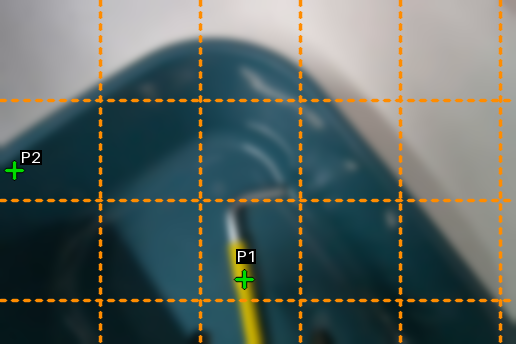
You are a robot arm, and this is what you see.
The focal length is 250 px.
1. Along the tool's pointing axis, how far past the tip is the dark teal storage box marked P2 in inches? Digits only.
0.8
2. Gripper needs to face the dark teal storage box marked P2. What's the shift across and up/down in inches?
left: 3.4 and up: 2.2
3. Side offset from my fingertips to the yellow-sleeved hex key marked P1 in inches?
left: 0.3
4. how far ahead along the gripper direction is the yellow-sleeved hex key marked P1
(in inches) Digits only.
1.6
